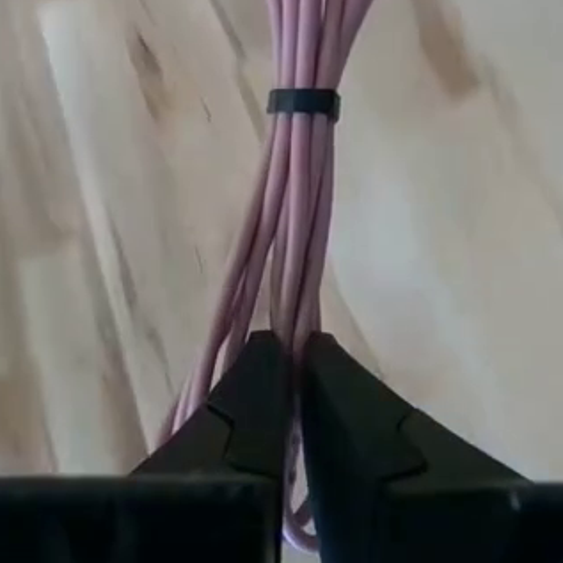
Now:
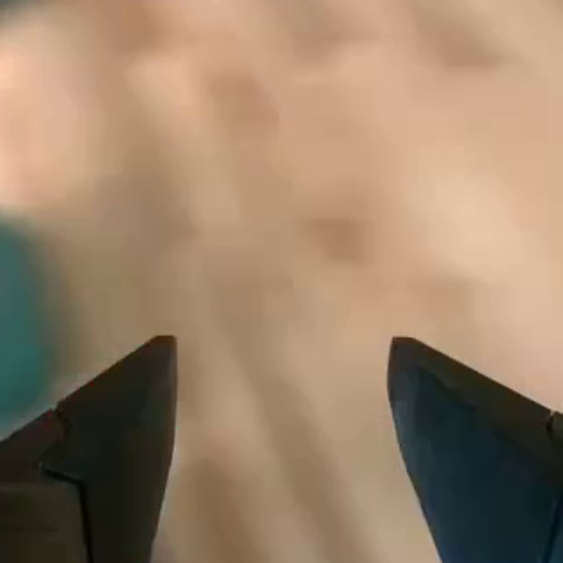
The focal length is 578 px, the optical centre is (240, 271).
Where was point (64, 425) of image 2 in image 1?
on the gripper
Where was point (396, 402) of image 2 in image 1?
on the gripper
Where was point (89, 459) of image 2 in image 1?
on the gripper
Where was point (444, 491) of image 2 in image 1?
on the gripper
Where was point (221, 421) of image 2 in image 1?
hidden
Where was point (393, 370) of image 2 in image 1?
on the gripper
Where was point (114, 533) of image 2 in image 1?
on the gripper
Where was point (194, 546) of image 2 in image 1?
out of view
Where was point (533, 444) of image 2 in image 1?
on the gripper
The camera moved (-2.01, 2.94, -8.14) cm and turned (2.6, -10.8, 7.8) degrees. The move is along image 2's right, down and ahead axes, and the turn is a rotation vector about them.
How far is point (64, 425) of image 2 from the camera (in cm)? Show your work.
Same point in image 1: it moves with the camera, so can't triangulate
Estimated depth ≈ 6.9 cm
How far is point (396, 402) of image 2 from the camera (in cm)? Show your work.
Same point in image 1: it moves with the camera, so can't triangulate
Estimated depth ≈ 10.3 cm
